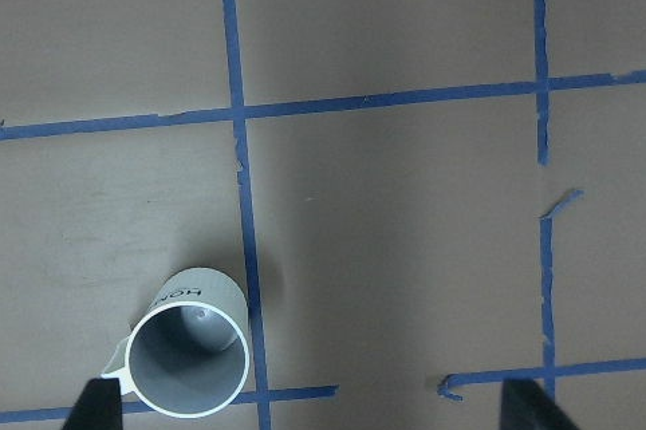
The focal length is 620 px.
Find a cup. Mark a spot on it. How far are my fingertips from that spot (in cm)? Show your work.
Where the fingertips would meet: pixel (306, 394), depth ≈ 16.0 cm
Cup: pixel (181, 359), depth ≈ 49.9 cm
Forward = object depth − fingertip depth = 49.9 − 16.0 = 33.9 cm
Right of the fingertips ≈ -7.4 cm
Down from the fingertips ≈ 9.4 cm
Straight-line distance = √(forward² + right² + down²) = √(33.9² + (-7.4)² + 9.4²) = 35.9 cm
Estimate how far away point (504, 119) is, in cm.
49.1
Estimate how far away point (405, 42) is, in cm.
48.4
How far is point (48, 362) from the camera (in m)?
0.518
